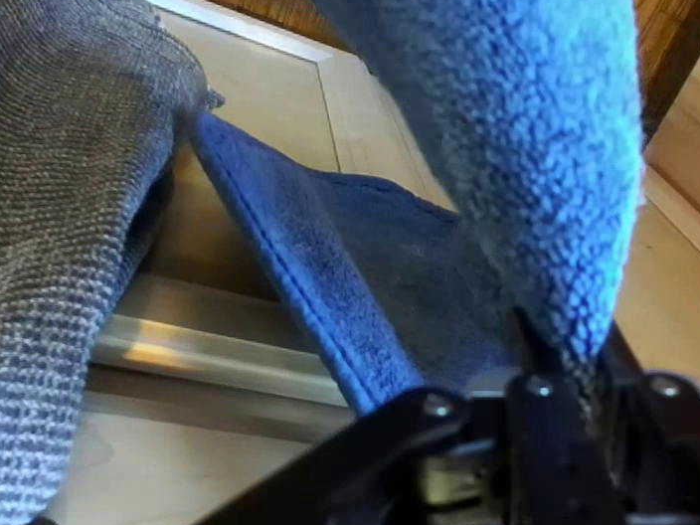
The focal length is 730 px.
Looking through the camera, pixel x=262, y=152 is about 0.385 m away.
In terms of distance to the camera, between pixel x=37, y=118 and pixel x=592, y=388 the larger belongs to pixel x=37, y=118.
When pixel x=173, y=496 and pixel x=257, y=181 are compared by camera distance, the farther is pixel x=257, y=181.
As far as I can tell, pixel x=583, y=425 is 0.107 m from the camera.
The photo places pixel x=597, y=351 at a depth of 0.140 m.
